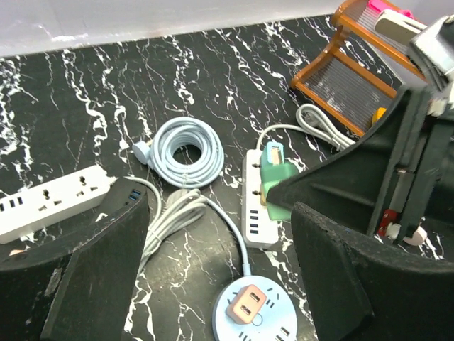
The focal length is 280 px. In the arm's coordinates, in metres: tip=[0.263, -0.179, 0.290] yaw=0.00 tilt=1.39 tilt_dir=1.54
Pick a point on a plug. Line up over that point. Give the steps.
Plug: pixel (246, 305)
Spot straight below the gripper: (182, 282)
Error right in the picture ~ 0.070 m
Error up in the picture ~ -0.033 m
Picture right, in the arm's axes = (cos(yaw), sin(yaw)) = (cos(0.00), sin(0.00)) = (1.000, 0.000)
Picture up, in the arm's axes = (-sin(yaw), cos(yaw)) = (0.000, 1.000)
Move = error right * picture right + error up * picture up = 0.070 * (1.000, 0.000) + (-0.033) * (0.000, 1.000) = (0.070, -0.033) m
Target = tip + move = (0.263, -0.179) + (0.070, -0.033) = (0.333, -0.212) m
Distance to move = sqrt(0.070**2 + (-0.033)**2) = 0.077 m
Already lined up (within 0.02 m)? 0.077 >= 0.02, so no
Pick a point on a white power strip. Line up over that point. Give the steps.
White power strip: pixel (33, 209)
Spot straight below the gripper: (182, 282)
Error right in the picture ~ -0.206 m
Error up in the picture ~ 0.079 m
Picture right, in the arm's axes = (cos(yaw), sin(yaw)) = (cos(0.00), sin(0.00)) = (1.000, 0.000)
Picture up, in the arm's axes = (-sin(yaw), cos(yaw)) = (0.000, 1.000)
Move = error right * picture right + error up * picture up = -0.206 * (1.000, 0.000) + 0.079 * (0.000, 1.000) = (-0.206, 0.079) m
Target = tip + move = (0.263, -0.179) + (-0.206, 0.079) = (0.057, -0.100) m
Distance to move = sqrt((-0.206)**2 + 0.079**2) = 0.221 m
Already lined up (within 0.02 m)? 0.221 >= 0.02, so no
